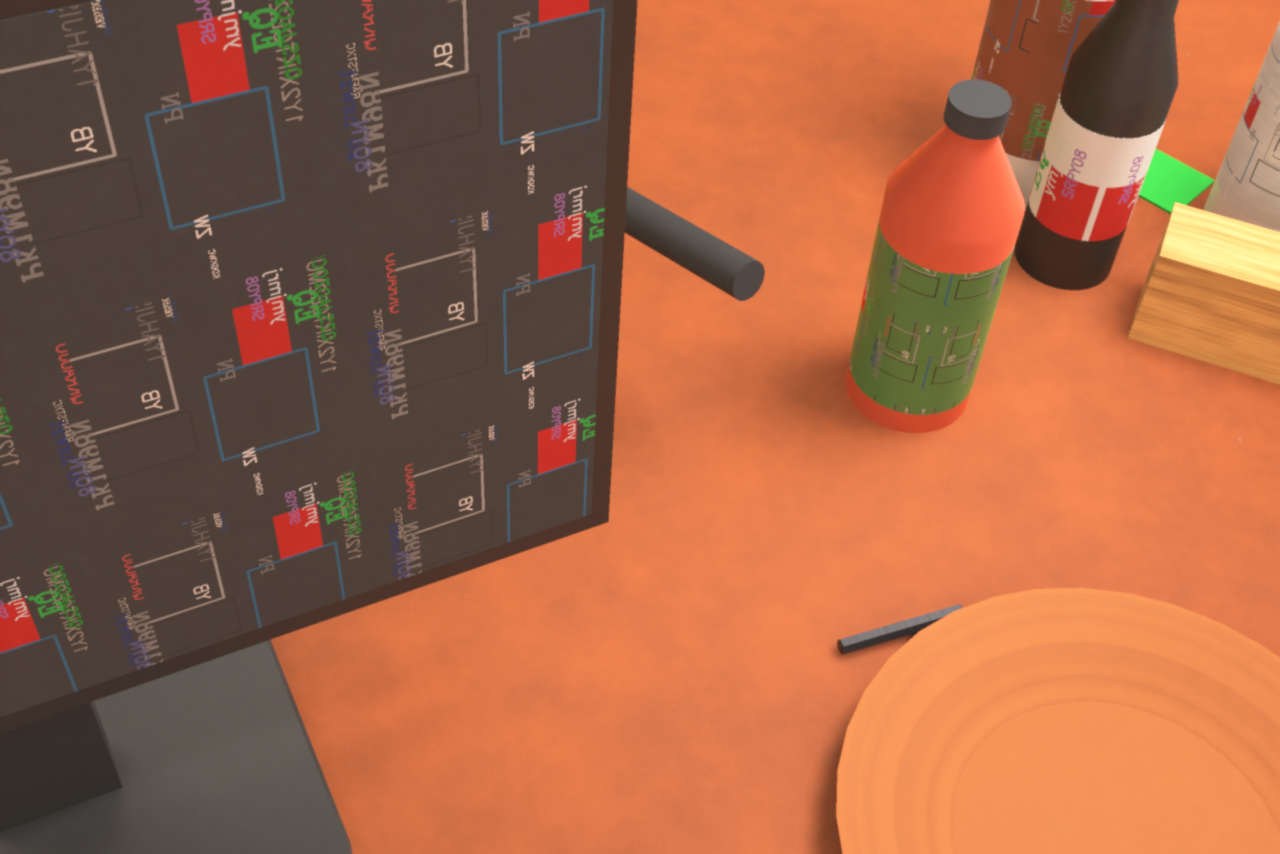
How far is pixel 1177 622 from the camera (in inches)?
30.87

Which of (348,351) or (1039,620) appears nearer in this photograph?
(348,351)

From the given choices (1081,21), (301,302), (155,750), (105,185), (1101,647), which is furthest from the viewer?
(1081,21)

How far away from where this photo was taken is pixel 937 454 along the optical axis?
875 mm

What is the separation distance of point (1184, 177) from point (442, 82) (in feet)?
2.257

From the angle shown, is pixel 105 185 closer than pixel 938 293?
Yes

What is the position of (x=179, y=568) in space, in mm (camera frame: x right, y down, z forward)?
(-175, 54, 606)

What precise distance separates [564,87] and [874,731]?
1.162 feet

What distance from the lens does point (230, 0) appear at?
0.448 metres

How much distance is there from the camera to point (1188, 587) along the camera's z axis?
823mm

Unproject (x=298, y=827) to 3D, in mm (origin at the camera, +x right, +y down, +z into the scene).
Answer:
(-149, 175, 698)

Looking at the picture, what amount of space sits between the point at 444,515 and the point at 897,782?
0.243 m

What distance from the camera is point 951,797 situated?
730 millimetres

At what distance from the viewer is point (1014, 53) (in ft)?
3.100

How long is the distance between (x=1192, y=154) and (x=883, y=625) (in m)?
0.459

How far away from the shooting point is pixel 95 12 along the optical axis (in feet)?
1.418

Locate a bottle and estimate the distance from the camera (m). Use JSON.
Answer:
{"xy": [937, 268], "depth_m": 0.795}

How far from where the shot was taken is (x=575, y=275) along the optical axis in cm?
59.0
